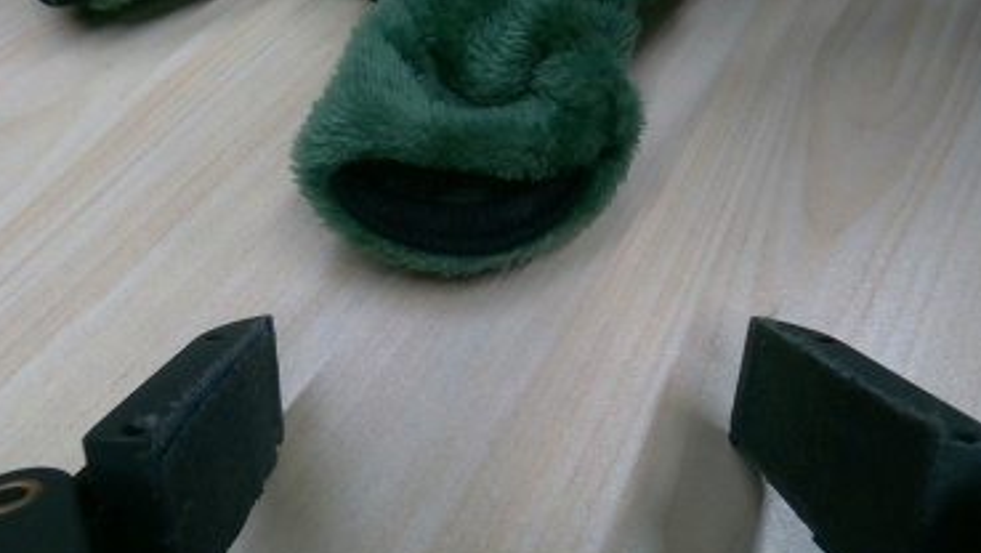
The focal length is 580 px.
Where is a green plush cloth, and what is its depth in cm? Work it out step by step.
Location: (466, 139)
Edge pixels: (301, 135), (636, 135)
Size in pixels = 636 - 301 = 335 px
Actual size ~ 6.3 cm
Depth = focal length * actual size / size in pixels = 580 * 6.3 / 335 = 10.9 cm
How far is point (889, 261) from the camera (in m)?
0.12
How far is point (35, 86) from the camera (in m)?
0.14
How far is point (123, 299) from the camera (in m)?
0.12
